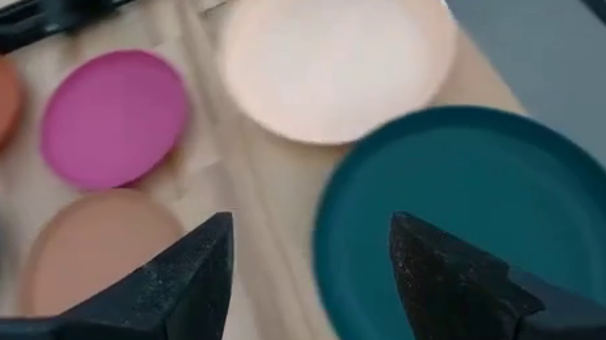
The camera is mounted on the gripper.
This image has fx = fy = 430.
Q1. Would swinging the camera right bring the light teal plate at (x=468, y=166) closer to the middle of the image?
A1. Yes.

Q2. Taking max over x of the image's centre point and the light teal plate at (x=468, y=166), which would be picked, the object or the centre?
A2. The object.

